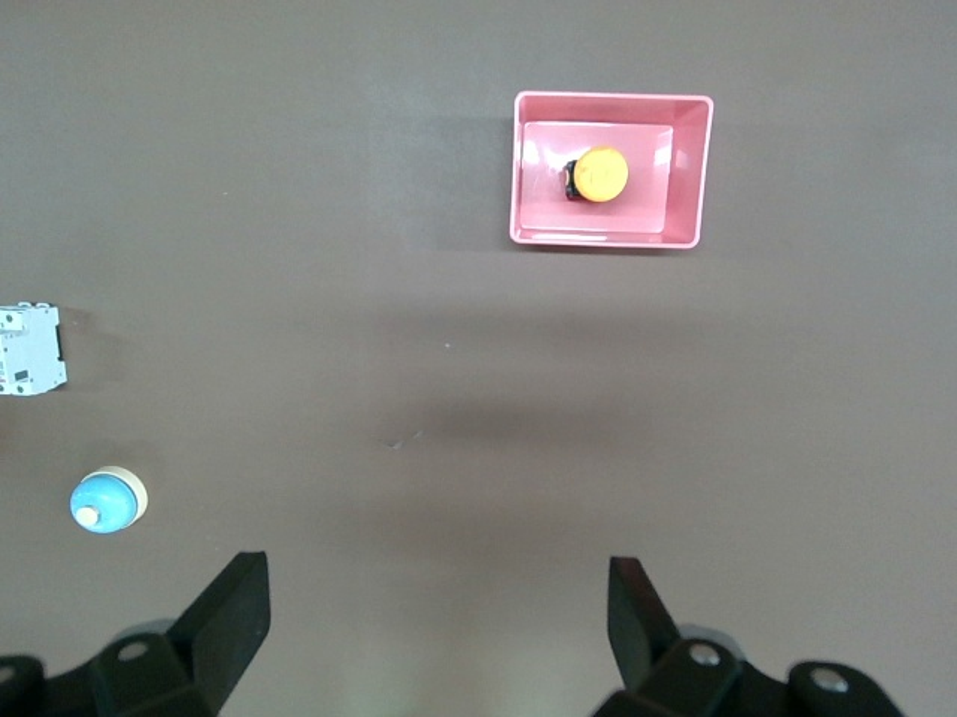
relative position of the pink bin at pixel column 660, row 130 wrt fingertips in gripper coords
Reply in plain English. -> 6.5 inches to the right, 8.5 inches up and 13.8 inches forward to reach the pink bin at pixel column 660, row 130.
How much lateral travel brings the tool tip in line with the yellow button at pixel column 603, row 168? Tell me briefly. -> 4.0 inches to the right.
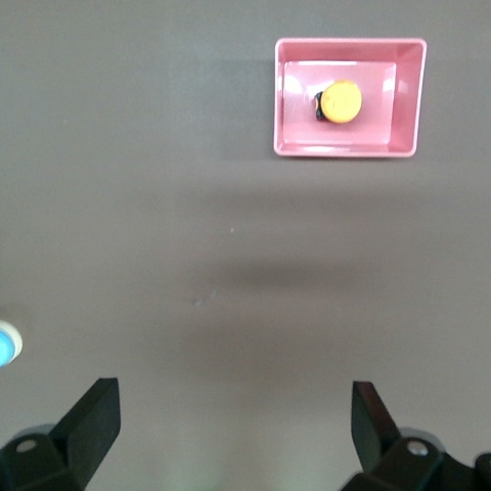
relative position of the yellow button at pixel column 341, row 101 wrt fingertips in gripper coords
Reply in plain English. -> 3.4 inches to the right, 6.8 inches up and 9.3 inches forward to reach the yellow button at pixel column 341, row 101.
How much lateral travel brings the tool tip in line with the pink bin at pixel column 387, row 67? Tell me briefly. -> 6.0 inches to the right.
